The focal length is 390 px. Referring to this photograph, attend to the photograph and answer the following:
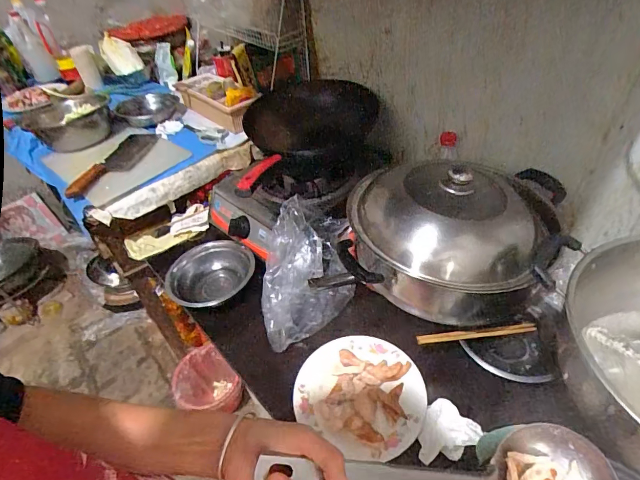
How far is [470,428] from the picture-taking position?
0.55 metres

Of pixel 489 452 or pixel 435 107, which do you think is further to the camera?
pixel 435 107

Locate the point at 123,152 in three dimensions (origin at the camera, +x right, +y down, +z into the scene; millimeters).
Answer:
(-486, -216, 959)

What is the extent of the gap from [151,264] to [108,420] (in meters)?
0.65

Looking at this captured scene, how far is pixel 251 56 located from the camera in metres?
0.99

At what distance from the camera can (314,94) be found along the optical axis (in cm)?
94.3

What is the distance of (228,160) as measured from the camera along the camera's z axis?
0.97 m

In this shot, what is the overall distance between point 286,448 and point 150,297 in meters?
0.98

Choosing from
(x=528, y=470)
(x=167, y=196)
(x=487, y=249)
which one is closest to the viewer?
(x=528, y=470)

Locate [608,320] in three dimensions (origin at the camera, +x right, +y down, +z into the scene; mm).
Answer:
(425, 119, 573)

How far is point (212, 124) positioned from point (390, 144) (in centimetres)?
46.8

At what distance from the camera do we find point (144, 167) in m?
0.92

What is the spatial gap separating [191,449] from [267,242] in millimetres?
514

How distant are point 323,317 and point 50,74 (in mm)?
1191

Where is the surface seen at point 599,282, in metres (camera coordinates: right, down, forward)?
(0.413, 0.062, 0.573)

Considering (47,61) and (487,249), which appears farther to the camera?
(47,61)

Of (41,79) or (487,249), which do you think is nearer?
(487,249)

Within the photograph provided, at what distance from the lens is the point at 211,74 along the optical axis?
1075 millimetres

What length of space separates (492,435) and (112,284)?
57.44 inches

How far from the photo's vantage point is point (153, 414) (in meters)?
0.34

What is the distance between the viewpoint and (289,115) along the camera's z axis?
980 mm

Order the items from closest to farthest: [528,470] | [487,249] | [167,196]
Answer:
[528,470], [487,249], [167,196]

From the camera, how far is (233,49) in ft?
3.38
